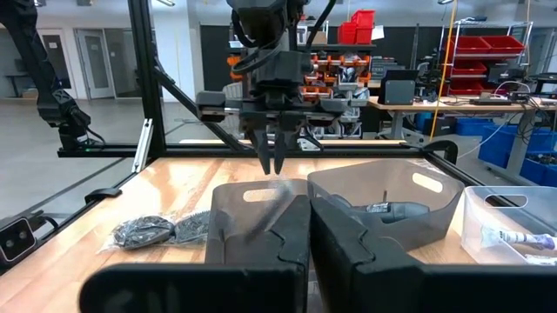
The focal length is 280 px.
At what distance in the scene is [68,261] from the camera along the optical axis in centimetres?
36.2

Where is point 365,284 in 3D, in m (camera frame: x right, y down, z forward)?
(0.016, 0.023, 0.051)

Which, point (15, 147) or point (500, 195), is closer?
point (500, 195)

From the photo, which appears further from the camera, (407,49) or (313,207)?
(407,49)

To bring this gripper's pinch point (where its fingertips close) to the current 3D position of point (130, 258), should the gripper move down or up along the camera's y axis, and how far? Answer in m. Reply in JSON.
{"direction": "down", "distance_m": 0.112}

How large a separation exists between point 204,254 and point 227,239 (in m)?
0.042

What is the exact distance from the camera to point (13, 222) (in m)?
0.357

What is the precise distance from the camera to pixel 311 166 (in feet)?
2.293

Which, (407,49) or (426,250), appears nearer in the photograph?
(426,250)

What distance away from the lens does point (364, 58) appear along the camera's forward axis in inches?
84.92

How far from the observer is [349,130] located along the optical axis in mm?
2455

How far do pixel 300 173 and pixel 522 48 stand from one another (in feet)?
13.404

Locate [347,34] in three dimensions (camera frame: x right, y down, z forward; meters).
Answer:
(0.517, -0.939, 2.119)

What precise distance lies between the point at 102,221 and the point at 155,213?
0.264 ft

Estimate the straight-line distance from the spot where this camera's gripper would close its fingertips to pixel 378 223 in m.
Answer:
0.262

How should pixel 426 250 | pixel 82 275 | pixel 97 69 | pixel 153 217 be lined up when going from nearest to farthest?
pixel 82 275
pixel 426 250
pixel 153 217
pixel 97 69

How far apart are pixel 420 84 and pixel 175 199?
230.3 centimetres

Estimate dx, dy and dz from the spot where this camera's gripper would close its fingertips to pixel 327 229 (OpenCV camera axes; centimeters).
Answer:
(0.3, 0.0, -3.3)

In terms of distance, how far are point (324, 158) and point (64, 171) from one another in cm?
337.0

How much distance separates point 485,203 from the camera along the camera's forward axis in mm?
385

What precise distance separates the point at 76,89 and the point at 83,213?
5.122m

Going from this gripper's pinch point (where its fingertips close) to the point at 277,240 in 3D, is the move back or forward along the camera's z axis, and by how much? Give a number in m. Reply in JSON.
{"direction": "back", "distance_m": 0.040}

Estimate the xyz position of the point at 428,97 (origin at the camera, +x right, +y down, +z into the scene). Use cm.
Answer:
(123.2, -50.4, 231.3)

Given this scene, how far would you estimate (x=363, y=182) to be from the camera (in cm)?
48.0

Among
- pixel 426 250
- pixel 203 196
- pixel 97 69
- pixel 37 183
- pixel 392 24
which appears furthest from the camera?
pixel 97 69

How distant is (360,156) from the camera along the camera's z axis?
2.505 ft

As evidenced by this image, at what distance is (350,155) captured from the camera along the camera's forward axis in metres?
0.764
